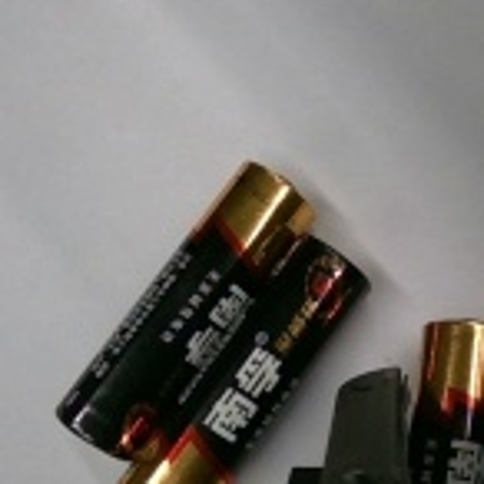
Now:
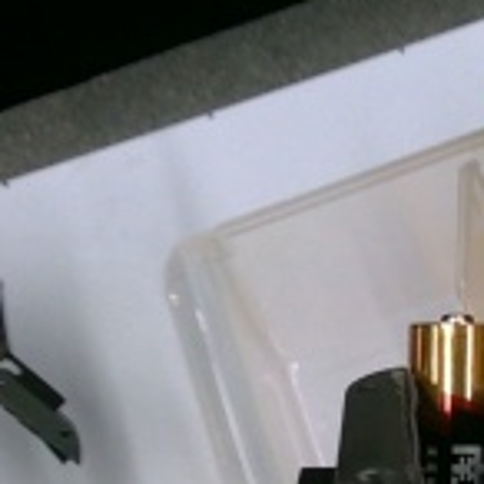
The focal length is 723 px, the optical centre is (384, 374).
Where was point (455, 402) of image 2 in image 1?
moved
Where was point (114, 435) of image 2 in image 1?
out of view
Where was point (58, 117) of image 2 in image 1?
out of view
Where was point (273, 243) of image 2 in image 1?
out of view
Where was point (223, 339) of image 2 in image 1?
out of view
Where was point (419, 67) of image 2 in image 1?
out of view
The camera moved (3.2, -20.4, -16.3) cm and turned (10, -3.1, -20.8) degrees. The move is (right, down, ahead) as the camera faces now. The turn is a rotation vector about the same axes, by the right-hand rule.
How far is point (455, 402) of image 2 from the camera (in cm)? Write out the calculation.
In image 1: it moved, so can't triangulate
Depth by eye ~ 9.7 cm
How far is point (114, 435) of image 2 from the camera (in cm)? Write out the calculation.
In image 1: out of view, so can't triangulate
Depth by eye ~ 36.3 cm
